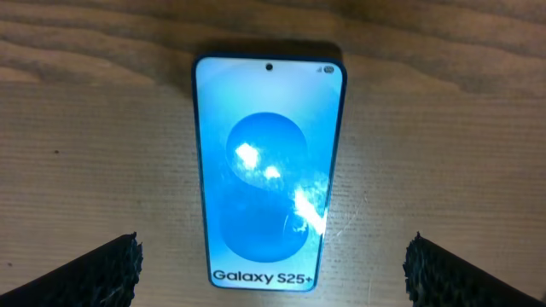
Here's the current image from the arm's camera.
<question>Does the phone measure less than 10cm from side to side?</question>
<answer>Yep</answer>
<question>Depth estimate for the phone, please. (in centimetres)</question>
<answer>13.8cm</answer>
